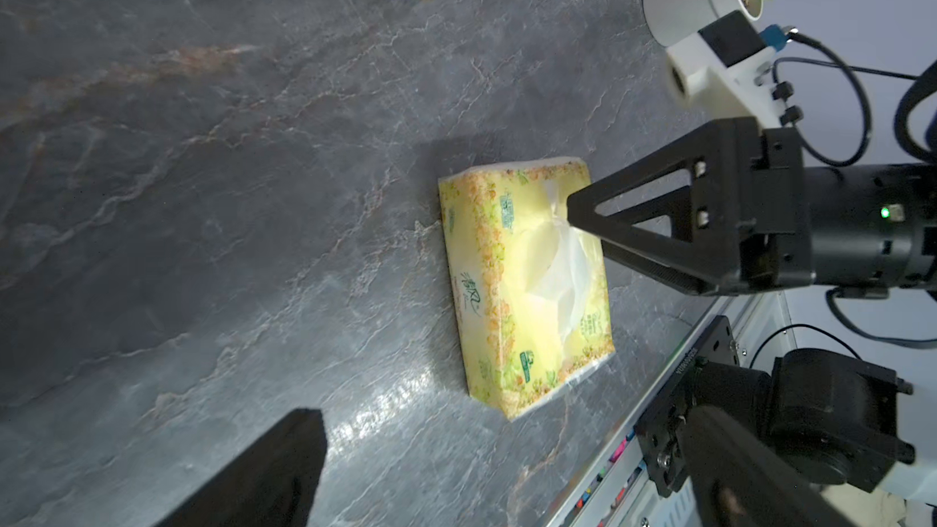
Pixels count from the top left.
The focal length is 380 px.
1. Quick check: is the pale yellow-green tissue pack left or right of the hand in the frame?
right
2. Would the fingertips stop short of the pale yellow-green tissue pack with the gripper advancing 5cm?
yes
